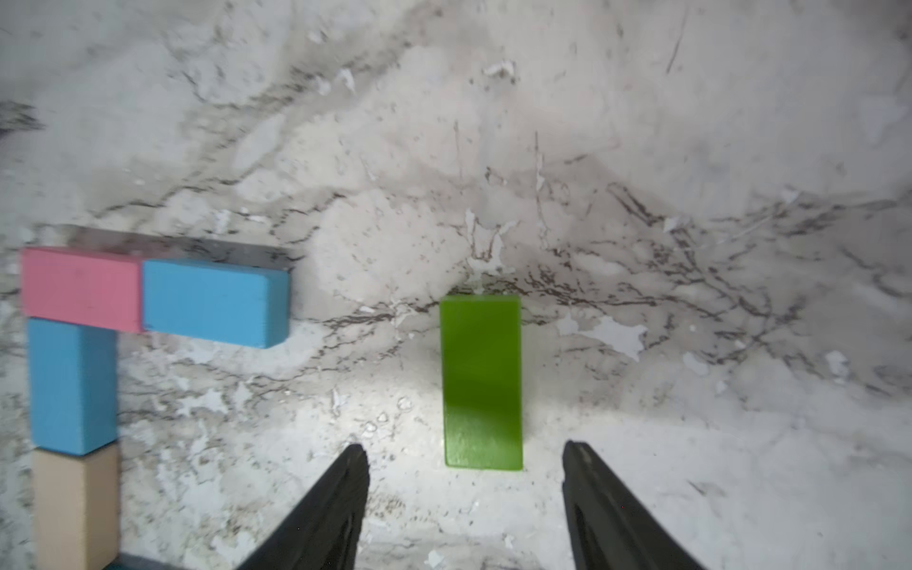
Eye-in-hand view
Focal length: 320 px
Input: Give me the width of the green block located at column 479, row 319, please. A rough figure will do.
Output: 3 centimeters
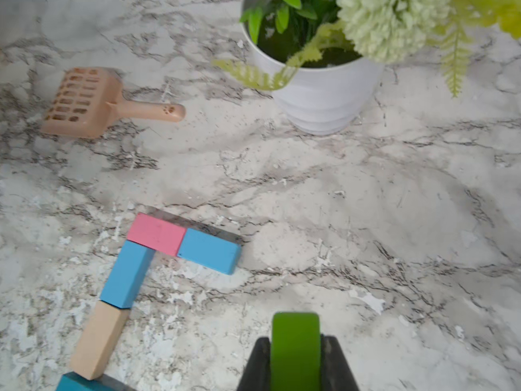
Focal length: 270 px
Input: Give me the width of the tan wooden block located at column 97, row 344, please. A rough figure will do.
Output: 3 centimeters
